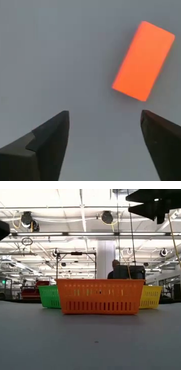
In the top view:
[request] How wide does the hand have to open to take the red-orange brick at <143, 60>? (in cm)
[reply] 3.3 centimetres.
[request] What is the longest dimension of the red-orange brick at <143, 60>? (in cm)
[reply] 6.3 centimetres.
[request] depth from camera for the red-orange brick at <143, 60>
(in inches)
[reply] 5.5 inches.
